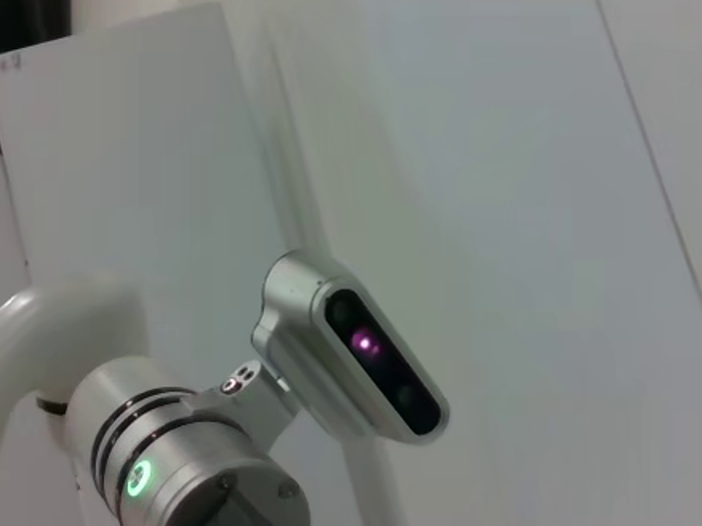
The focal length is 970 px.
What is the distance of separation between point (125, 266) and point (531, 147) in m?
0.77

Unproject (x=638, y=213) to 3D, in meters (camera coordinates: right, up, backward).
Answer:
(0.194, 0.033, -0.651)

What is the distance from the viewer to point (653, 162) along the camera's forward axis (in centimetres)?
62.5

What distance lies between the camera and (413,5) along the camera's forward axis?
0.90 m

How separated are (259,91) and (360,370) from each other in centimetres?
112.8

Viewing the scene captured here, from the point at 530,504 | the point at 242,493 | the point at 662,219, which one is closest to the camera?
the point at 242,493

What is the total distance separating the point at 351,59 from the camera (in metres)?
1.08

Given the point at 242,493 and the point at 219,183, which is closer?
the point at 242,493

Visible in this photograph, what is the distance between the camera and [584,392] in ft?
2.49

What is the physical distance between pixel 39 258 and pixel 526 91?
0.86m

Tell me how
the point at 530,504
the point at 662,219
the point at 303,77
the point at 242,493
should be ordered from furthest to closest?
the point at 303,77 → the point at 530,504 → the point at 662,219 → the point at 242,493

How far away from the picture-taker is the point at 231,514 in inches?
13.39

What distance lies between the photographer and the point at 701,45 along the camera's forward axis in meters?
0.57

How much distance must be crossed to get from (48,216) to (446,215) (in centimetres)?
70.2

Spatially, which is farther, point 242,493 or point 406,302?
point 406,302

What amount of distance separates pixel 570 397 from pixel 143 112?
86.7 cm

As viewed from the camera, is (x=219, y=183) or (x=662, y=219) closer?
(x=662, y=219)

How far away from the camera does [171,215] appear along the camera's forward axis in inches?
54.45

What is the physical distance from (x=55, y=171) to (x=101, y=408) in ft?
3.54

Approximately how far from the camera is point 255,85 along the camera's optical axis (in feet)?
4.81

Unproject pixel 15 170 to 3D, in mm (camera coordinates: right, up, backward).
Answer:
(-479, 132, -1413)

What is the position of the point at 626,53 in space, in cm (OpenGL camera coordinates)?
(17.8, 13.6, -62.8)

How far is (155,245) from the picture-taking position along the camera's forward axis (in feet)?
4.51
